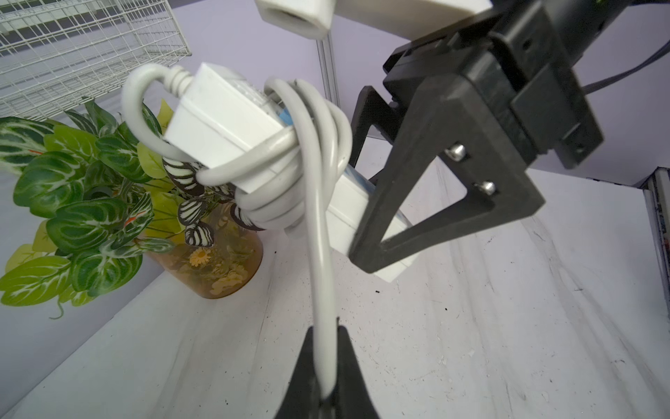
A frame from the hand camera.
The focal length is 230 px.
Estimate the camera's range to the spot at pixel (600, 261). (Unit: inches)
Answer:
13.7 in
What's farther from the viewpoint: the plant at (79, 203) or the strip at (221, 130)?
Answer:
The plant
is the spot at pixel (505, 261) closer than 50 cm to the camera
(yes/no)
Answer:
Yes
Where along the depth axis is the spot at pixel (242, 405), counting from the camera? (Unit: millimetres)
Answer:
303 mm
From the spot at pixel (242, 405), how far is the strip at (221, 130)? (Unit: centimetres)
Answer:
35.1 cm
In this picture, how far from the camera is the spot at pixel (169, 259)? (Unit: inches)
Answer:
13.1 in
